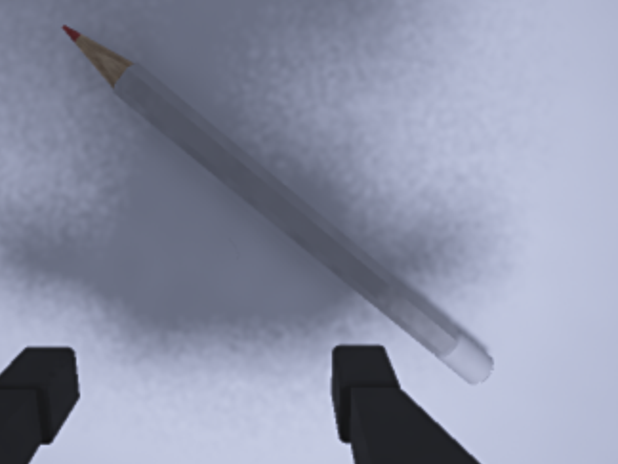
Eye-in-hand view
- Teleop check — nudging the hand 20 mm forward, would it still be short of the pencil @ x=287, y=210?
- yes
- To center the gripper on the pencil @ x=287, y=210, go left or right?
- right
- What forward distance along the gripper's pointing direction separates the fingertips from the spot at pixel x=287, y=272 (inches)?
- 2 in
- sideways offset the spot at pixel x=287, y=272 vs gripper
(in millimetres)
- right: 18 mm
